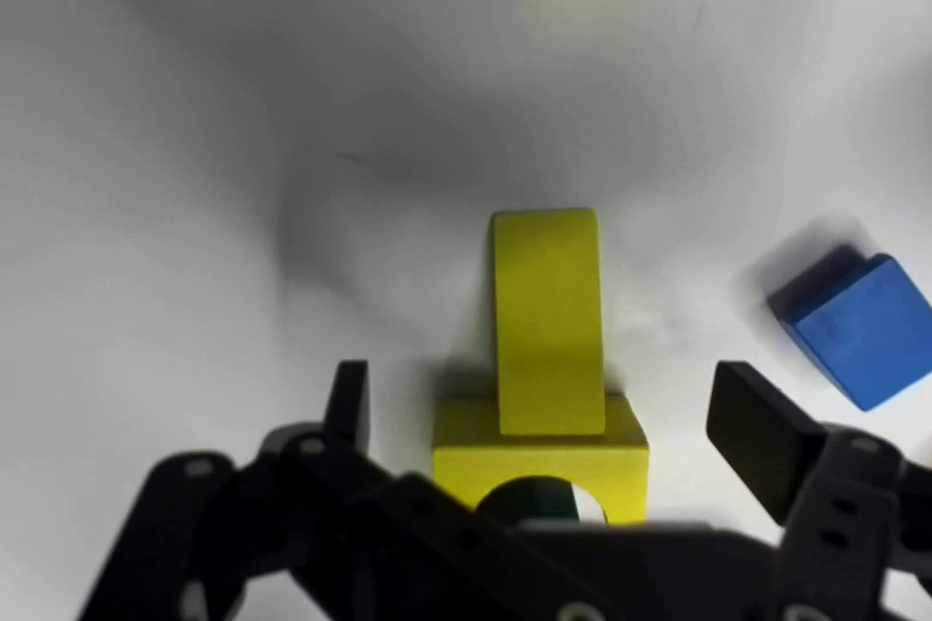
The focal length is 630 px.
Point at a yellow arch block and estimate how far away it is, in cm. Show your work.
Position in the image: (457, 469)
Endpoints: (431, 458), (648, 458)
Size in pixels = 648 - 431 = 217 px
True size ≈ 6.0 cm
Depth = focal length * true size / size in pixels = 630 * 6.0 / 217 = 17.4 cm
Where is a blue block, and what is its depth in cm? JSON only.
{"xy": [874, 333], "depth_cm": 17.9}
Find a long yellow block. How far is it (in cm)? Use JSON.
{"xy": [549, 319], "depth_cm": 18.6}
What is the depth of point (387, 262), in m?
0.194
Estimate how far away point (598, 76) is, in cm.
17.2
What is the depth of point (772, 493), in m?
0.132
